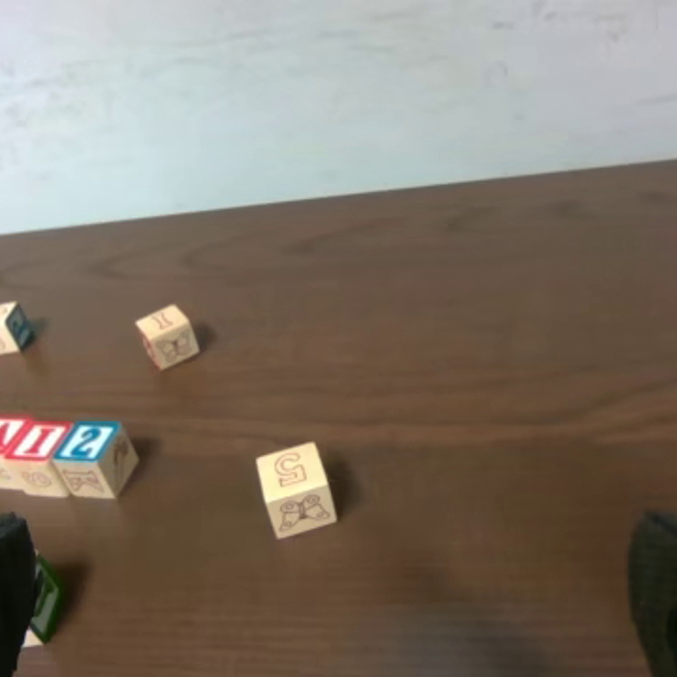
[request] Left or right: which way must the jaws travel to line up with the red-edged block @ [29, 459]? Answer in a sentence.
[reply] Relative to the end effector, the red-edged block @ [29, 459] falls on the left.
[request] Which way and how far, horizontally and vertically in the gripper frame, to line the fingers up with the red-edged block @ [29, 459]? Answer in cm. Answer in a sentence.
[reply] The in-plane displacement from the gripper axis to the red-edged block @ [29, 459] amounts to 15.9 cm left and 12.5 cm down.
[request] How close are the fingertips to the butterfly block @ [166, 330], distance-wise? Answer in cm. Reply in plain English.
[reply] Straight-line range from the fingertips to the butterfly block @ [166, 330]: 33.5 cm.
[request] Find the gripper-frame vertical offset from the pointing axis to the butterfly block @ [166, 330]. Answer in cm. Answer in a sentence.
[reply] The TCP, moving up or down in the gripper frame to center on the butterfly block @ [166, 330], needs to go 9.6 cm down.
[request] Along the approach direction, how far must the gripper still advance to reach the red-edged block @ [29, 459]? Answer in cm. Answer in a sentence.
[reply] Moving straight along its axis, the tool tip reaches the level of the red-edged block @ [29, 459] after 19.7 cm.
